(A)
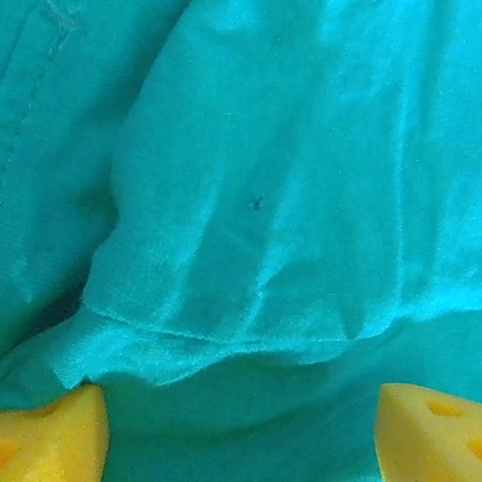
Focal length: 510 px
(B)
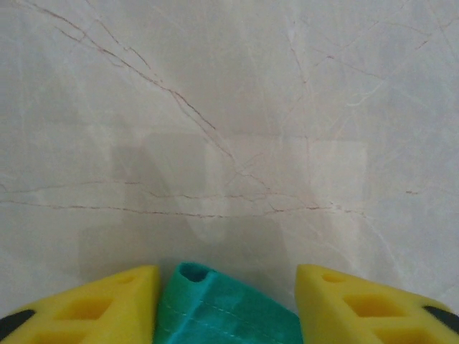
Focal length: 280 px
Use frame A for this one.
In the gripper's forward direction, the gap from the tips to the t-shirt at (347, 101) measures 36 mm.
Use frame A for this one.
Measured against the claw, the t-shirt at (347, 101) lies right.
